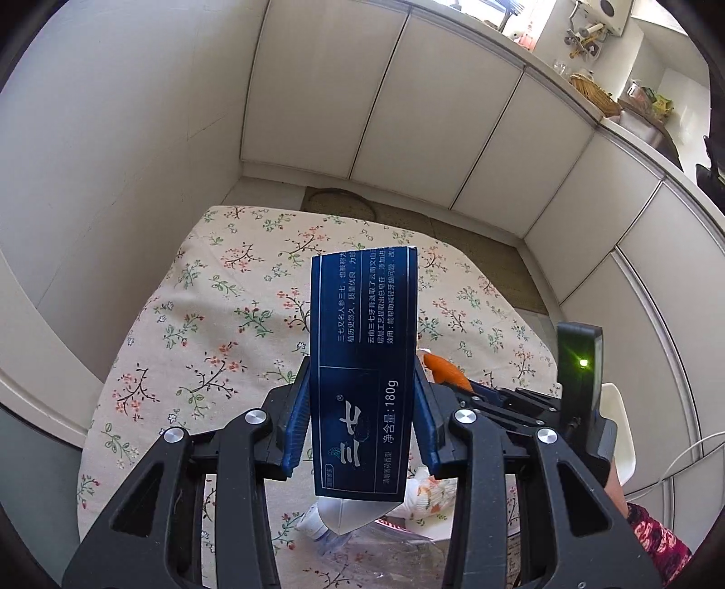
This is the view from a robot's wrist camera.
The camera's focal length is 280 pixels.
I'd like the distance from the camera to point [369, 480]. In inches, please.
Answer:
4 in
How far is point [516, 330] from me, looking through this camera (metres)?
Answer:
0.42 m
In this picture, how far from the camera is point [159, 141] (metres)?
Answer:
0.35 m
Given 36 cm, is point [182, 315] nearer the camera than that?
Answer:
yep
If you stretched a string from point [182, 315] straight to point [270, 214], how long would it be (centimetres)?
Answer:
21 cm
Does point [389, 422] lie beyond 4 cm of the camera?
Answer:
yep
